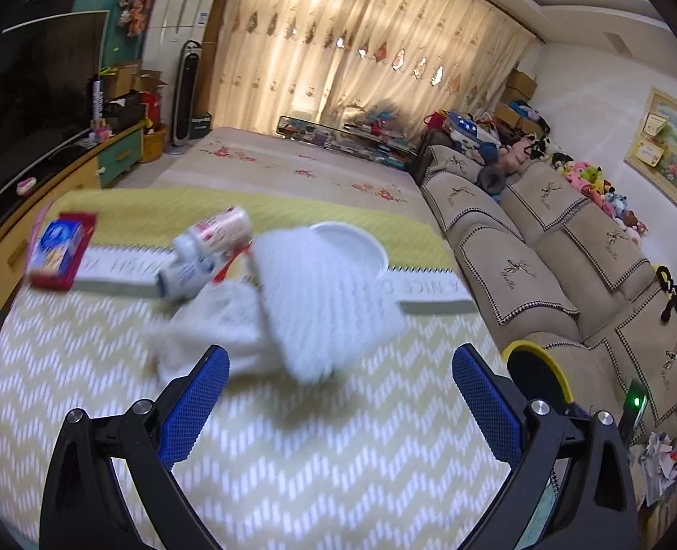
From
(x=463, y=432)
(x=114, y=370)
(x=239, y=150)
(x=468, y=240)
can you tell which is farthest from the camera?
(x=239, y=150)

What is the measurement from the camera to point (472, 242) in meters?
1.379

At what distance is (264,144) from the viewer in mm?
1996

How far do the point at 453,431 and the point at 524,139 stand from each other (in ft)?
8.540

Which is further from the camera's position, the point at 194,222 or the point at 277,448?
the point at 194,222

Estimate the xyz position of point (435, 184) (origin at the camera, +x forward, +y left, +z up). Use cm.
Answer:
(189.4, -71.9, 66.9)

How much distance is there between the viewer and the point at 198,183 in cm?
130.9

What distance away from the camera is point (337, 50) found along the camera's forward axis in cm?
199.1

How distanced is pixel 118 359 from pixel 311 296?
18.3 cm

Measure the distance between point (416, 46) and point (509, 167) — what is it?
1.452 m

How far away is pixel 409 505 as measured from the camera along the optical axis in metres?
0.166

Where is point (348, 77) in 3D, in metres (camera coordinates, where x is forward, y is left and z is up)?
(2.208, -0.096, 1.925)

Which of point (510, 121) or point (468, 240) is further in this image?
point (510, 121)

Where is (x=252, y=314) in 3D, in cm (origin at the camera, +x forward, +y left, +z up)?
(19.6, 6.4, -2.9)

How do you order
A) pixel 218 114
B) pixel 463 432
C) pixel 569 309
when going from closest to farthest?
pixel 463 432 → pixel 569 309 → pixel 218 114

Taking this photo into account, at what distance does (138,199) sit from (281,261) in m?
0.253

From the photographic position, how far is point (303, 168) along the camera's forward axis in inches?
71.33

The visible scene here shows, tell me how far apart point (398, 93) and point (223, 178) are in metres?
1.968

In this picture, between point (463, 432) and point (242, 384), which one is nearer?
point (242, 384)

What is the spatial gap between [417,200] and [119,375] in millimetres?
2117

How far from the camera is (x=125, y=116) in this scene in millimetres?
1194

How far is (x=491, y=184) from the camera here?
6.225 feet

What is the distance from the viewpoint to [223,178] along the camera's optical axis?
1.418 meters
